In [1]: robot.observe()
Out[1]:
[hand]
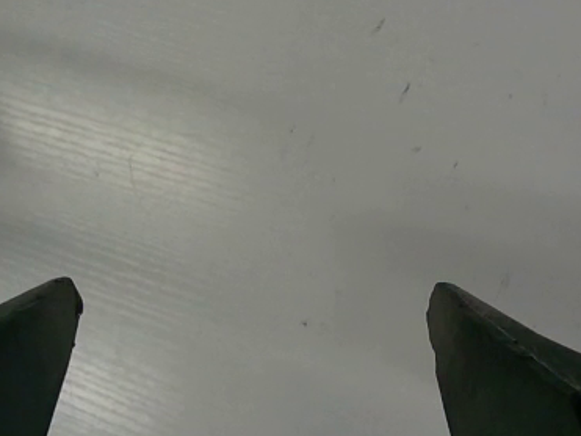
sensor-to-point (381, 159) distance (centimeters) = 30.0
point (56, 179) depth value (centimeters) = 31.0
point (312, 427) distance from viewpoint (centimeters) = 28.9
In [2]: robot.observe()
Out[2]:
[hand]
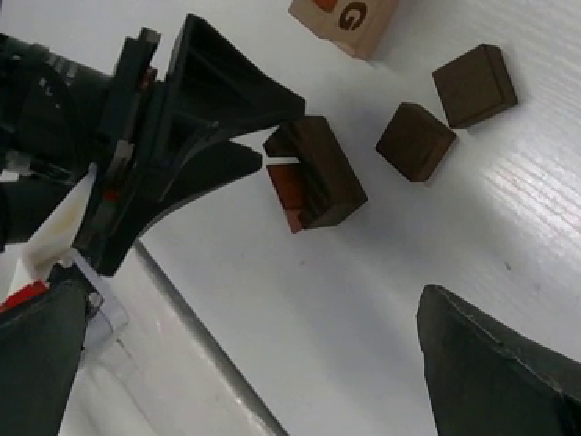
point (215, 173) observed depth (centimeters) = 35.4
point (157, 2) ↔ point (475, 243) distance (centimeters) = 32.3
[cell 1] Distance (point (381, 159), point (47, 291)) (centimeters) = 19.8
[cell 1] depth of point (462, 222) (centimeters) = 29.4
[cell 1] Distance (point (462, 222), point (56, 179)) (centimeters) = 20.2
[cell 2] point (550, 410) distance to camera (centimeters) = 7.7
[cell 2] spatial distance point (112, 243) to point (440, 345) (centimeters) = 21.2
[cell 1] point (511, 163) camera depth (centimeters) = 29.5
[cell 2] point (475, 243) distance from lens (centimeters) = 30.6
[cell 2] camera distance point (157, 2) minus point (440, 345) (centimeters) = 35.7
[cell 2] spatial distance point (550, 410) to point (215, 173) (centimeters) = 29.2
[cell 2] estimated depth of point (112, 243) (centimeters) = 30.2
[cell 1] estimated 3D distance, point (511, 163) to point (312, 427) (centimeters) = 15.6
